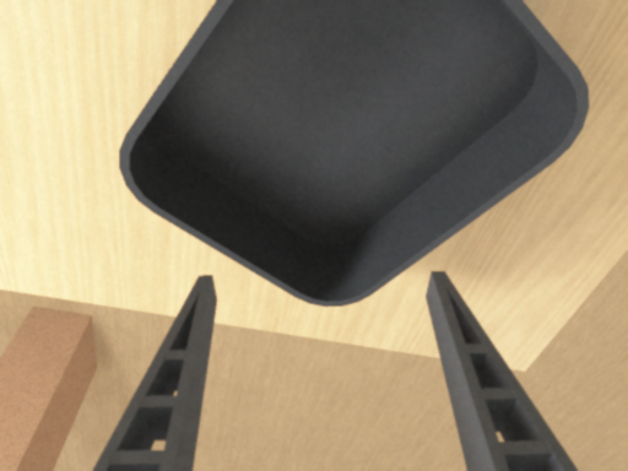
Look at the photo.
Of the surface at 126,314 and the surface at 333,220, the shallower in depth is the surface at 333,220.
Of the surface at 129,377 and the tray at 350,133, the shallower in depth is the tray at 350,133.
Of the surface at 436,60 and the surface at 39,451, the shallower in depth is the surface at 436,60.
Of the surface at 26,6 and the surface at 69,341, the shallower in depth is the surface at 26,6.
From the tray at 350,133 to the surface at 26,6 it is 14.8 cm.
